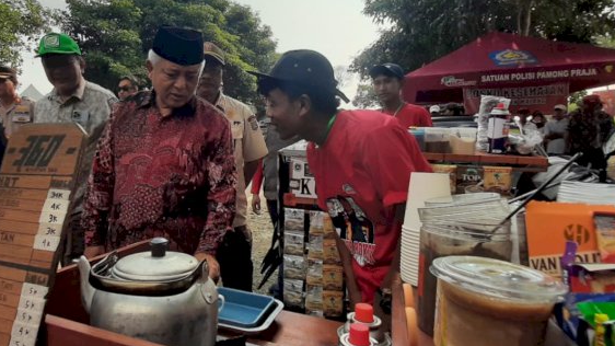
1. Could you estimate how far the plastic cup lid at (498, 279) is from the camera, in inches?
14.3 in.
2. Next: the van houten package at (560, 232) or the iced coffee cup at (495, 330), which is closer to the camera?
The iced coffee cup.
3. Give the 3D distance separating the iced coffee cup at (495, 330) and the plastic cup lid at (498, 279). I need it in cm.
3.8 cm.
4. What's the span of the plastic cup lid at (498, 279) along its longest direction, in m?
0.105 m.
